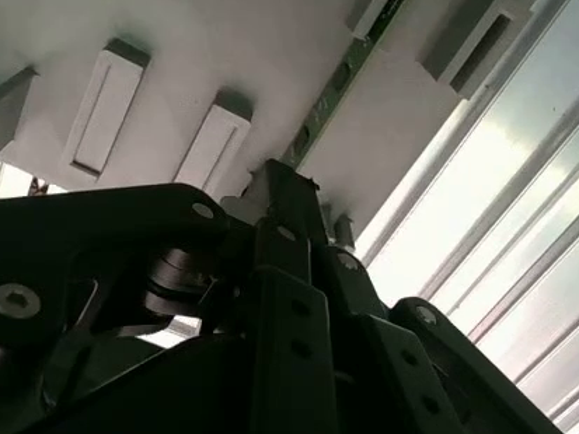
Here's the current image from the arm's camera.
### What depth would a depth sensor at the camera report for point 76,413? Tell me briefly.
It's about 65 millimeters away.

### Compare the depth of point 418,252 and point 460,342. Which is farther? Tell me briefly.
Point 418,252 lies farther out.

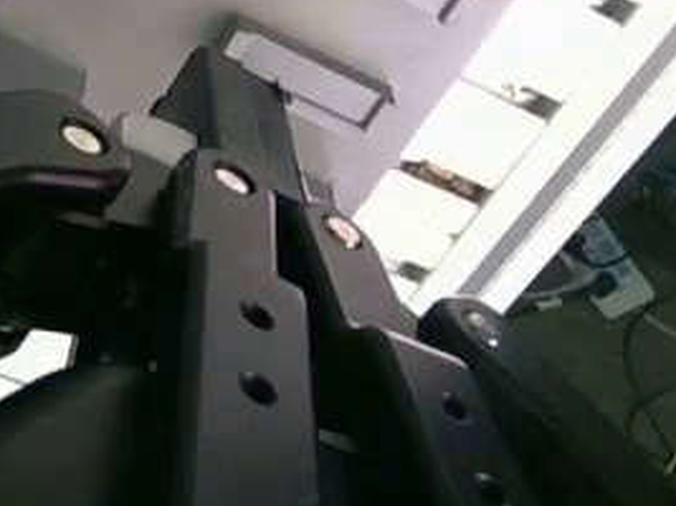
### What depth would a depth sensor at the camera report for point 393,368? Tell me briefly.
It's about 103 millimeters away.

### Compare the depth of point 489,360 and point 127,476. Which is farther? Tell me briefly.
Point 489,360 lies farther out.

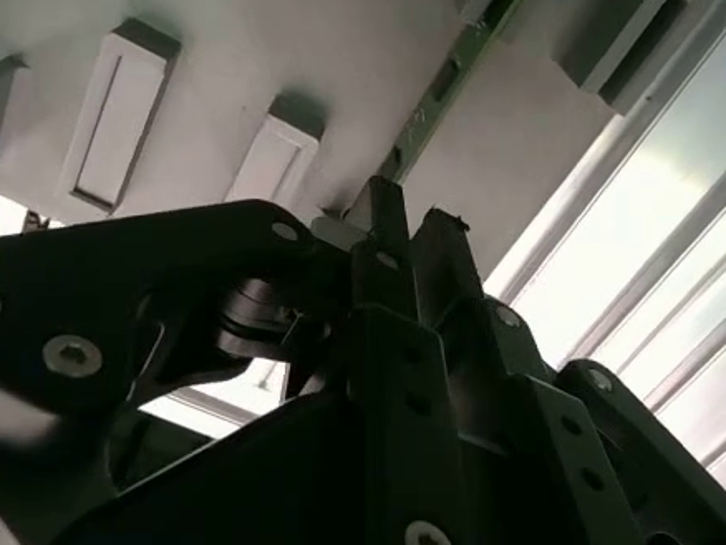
### What depth would a depth sensor at the camera report for point 556,216? Tell me briefly.
It's about 219 millimeters away.

### Compare the depth of point 392,85 and point 63,472. Which is farther? Tell me briefly.
Point 392,85 lies farther out.

